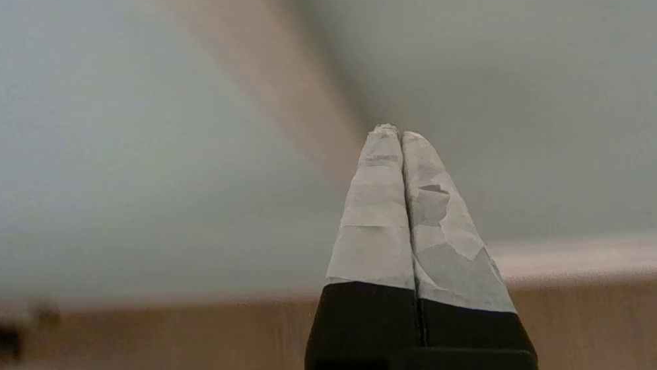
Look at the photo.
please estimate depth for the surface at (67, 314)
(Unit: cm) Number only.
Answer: 107.4
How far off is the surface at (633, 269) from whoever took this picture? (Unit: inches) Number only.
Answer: 27.1
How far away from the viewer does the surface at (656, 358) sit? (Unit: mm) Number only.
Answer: 711
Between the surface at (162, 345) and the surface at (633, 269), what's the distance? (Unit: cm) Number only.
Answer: 95.5
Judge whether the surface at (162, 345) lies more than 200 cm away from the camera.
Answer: no
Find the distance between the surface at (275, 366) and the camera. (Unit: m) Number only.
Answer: 0.891
